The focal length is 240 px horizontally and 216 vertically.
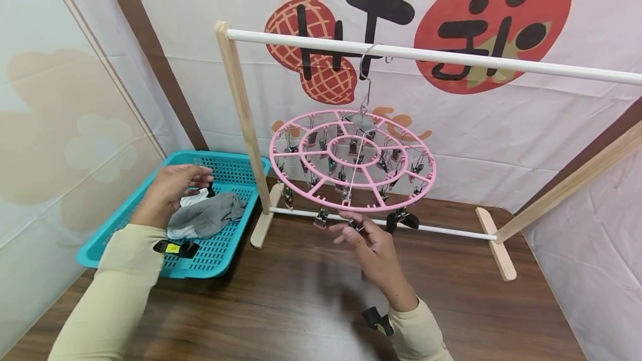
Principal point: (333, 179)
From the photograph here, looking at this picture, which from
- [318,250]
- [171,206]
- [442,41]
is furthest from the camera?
[318,250]

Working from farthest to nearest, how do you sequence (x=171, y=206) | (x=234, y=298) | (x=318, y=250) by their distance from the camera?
(x=318, y=250) > (x=234, y=298) > (x=171, y=206)

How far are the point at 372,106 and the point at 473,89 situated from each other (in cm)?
20.2

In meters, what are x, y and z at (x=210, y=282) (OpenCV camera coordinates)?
(-0.258, 0.239, 0.506)

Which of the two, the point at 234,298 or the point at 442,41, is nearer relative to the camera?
the point at 442,41

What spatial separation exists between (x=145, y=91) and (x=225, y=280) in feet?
1.652

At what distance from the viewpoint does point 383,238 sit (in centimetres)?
33.8

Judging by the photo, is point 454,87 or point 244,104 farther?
point 454,87

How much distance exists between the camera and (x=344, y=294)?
0.507 metres

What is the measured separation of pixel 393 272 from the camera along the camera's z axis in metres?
0.328

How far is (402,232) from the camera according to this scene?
65.8 cm

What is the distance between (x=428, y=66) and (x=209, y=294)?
659 mm

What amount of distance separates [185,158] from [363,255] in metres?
0.570

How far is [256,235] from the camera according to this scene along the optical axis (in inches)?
22.80

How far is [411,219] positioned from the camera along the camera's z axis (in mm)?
427

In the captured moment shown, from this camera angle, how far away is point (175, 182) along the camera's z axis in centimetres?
37.8

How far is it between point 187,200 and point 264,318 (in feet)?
1.172

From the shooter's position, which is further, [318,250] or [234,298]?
[318,250]

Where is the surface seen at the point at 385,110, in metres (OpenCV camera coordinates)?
(0.118, -0.173, 0.542)

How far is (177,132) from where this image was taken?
0.644 meters

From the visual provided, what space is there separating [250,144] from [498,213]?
70.1cm

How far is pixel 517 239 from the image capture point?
633 mm

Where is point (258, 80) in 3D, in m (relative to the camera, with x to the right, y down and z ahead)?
(-0.156, -0.229, 0.502)
